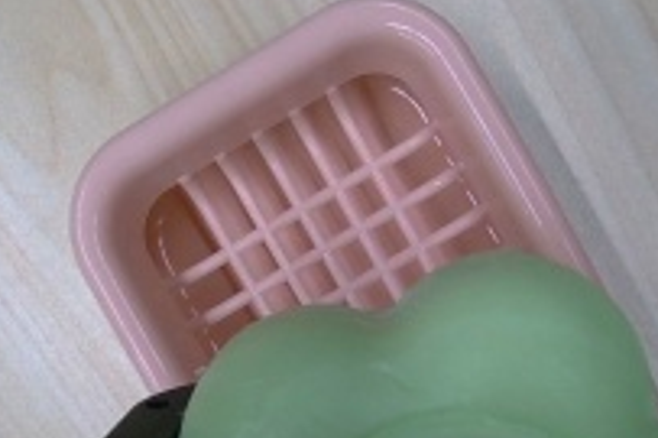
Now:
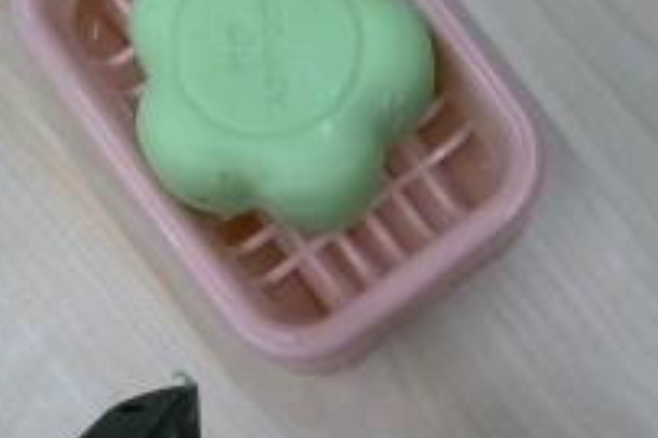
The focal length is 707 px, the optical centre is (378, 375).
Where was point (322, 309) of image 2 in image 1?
out of view
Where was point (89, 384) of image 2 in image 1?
out of view
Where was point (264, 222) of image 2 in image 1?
out of view
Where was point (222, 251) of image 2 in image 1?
out of view
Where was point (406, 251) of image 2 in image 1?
out of view
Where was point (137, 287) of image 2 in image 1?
out of view
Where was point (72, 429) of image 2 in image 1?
out of view
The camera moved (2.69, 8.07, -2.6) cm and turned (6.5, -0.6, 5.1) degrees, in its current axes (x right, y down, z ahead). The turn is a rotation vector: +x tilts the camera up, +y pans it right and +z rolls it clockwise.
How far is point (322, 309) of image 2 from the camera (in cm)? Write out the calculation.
In image 1: out of view, so can't triangulate
Depth by eye ~ 18.2 cm
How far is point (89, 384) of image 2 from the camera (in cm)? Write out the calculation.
In image 1: out of view, so can't triangulate
Depth by eye ~ 19.2 cm
